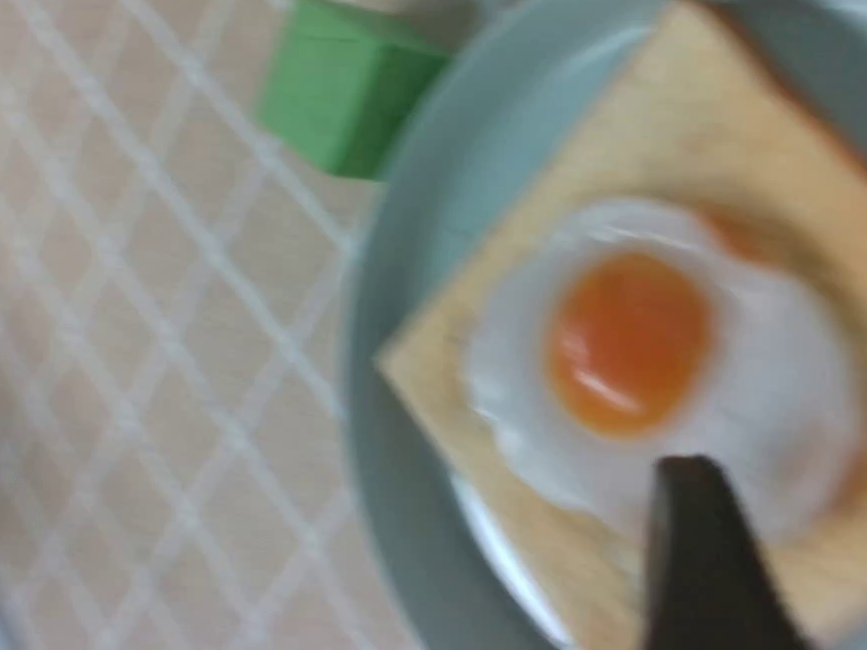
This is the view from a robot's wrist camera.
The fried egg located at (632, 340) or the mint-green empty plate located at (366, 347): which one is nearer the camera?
fried egg
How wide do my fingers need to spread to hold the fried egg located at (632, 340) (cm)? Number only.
8
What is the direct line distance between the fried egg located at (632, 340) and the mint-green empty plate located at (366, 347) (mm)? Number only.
84
